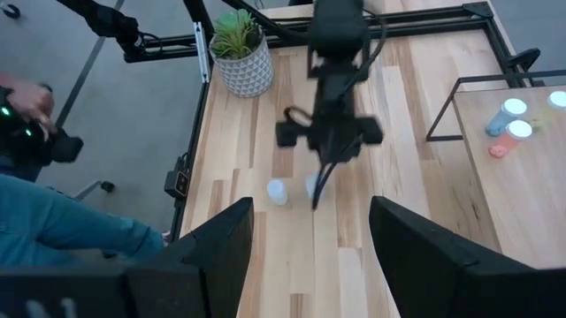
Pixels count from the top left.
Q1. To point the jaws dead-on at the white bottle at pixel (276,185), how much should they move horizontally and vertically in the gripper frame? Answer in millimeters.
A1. 33 left and 184 down

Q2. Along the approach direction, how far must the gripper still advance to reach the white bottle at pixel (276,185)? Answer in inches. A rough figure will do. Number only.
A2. 16

